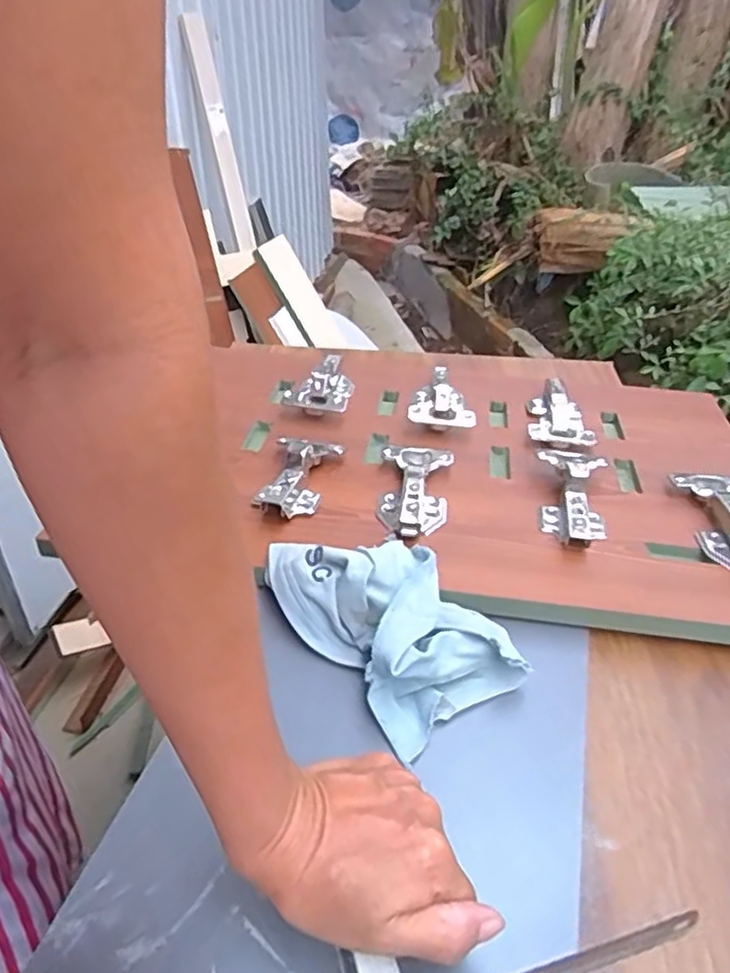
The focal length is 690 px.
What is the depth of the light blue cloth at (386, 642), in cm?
44.2
